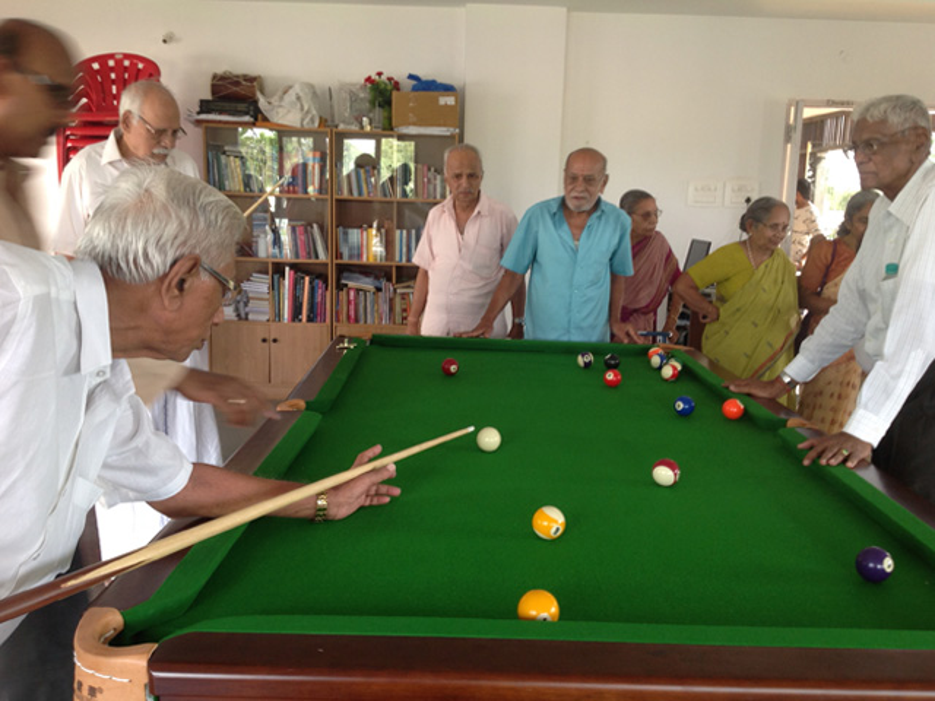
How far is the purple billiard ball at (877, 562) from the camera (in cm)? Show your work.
Opposite edges: (855, 564), (894, 564)
Actual span ≈ 6.3 cm
Apparent span = 894 - 855 = 39 px
Focal length ≈ 740 px
Depth = focal length * actual span / apparent span = 740 * 6.3 / 39 = 119.5 cm
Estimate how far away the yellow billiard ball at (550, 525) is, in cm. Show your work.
Opposite edges: (548, 505), (548, 540)
Actual span ≈ 6.1 cm
Apparent span = 540 - 505 = 35 px
Depth = focal length * actual span / apparent span = 740 * 6.1 / 35 = 129.0 cm
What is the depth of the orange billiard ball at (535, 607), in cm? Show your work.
Opposite edges: (516, 608), (559, 608)
Actual span ≈ 5.9 cm
Apparent span = 559 - 516 = 43 px
Depth = focal length * actual span / apparent span = 740 * 5.9 / 43 = 101.5 cm
